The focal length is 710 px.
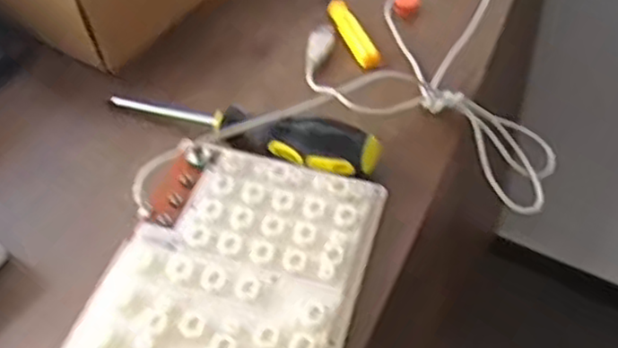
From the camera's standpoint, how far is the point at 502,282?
1.24 meters

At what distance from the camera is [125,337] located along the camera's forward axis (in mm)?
368

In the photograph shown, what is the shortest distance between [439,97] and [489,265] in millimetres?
829

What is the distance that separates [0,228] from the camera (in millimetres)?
451

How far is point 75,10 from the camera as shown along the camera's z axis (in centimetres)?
49.7

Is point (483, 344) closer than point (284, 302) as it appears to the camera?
No

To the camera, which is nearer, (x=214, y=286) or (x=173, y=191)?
(x=214, y=286)

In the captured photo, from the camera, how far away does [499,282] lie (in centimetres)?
123.7

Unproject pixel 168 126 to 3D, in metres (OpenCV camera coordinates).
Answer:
(-0.098, -0.033, 0.503)

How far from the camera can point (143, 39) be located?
0.54m

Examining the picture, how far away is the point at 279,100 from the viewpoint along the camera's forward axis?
1.683 ft

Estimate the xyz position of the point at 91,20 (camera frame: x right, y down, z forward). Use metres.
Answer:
(-0.152, -0.108, 0.503)

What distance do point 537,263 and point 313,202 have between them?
925 mm

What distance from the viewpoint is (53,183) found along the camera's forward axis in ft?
1.56

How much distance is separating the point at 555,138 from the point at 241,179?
1.326ft

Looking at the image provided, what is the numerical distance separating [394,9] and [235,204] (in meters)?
0.23

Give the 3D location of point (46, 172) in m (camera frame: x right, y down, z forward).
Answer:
(-0.173, -0.001, 0.479)

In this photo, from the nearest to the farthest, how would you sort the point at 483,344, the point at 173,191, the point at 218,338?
the point at 218,338 → the point at 173,191 → the point at 483,344

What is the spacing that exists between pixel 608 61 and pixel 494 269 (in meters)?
0.69

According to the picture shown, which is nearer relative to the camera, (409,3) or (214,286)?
(214,286)

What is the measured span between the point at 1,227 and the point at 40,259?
0.109 feet

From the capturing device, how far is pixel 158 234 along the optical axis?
0.41 m

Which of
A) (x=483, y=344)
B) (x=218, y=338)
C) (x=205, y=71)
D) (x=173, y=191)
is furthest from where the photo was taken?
(x=483, y=344)
